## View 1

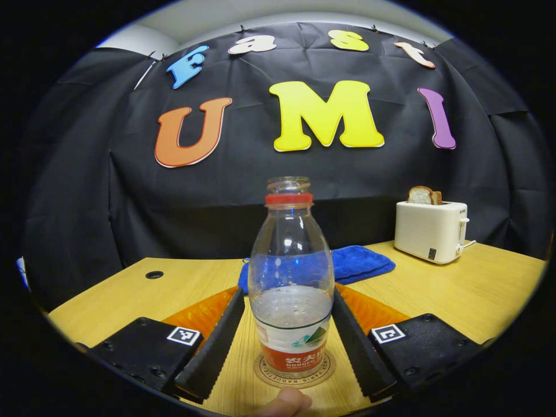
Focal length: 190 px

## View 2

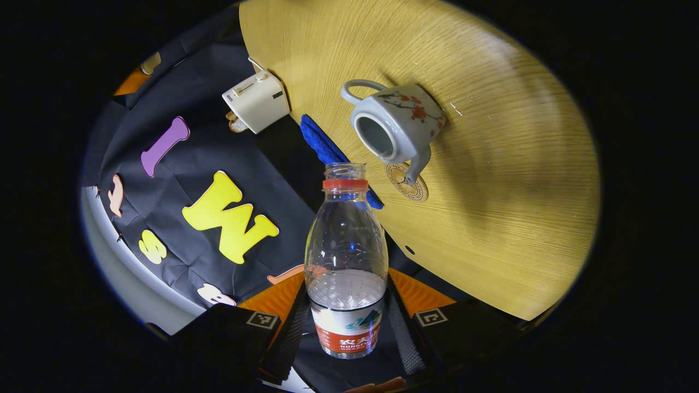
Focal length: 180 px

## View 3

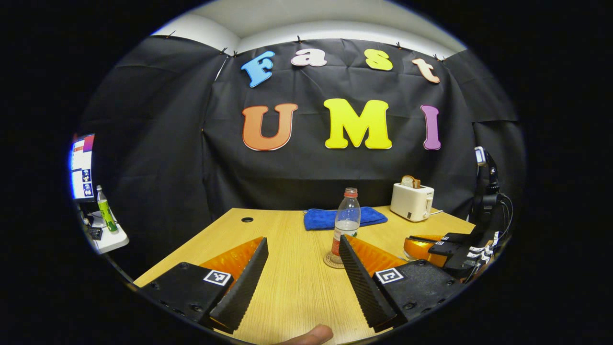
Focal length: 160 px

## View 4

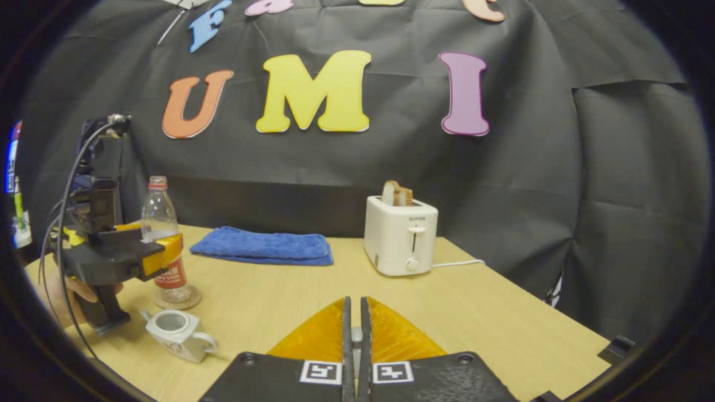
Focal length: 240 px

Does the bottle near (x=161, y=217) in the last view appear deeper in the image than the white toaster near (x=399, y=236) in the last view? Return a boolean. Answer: false
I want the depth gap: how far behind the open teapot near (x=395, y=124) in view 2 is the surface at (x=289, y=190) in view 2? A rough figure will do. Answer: 19 inches
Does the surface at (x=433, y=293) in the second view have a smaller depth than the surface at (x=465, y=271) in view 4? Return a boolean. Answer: true
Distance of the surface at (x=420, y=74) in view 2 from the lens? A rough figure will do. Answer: 3 inches
